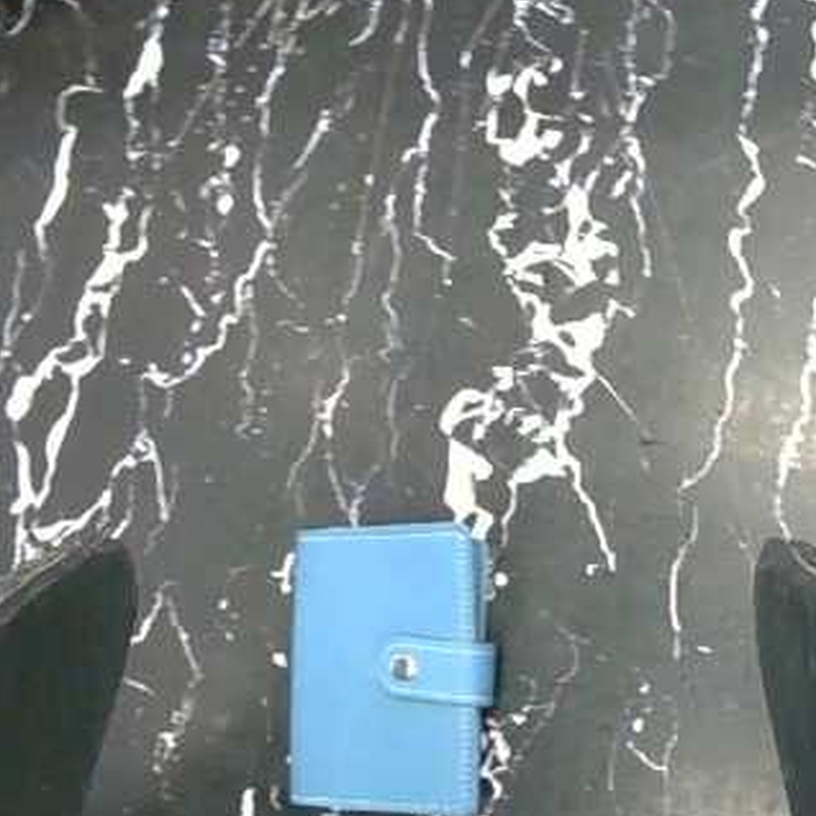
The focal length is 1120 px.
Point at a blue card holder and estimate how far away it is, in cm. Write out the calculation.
Location: (391, 653)
Edge pixels: (392, 527), (392, 812)
Apparent size = 812 - 527 = 285 px
Actual size ≈ 10.3 cm
Depth = focal length * actual size / apparent size = 1120 * 10.3 / 285 = 40.5 cm
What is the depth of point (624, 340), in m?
0.419
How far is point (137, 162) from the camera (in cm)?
50.5
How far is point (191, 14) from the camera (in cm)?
50.7
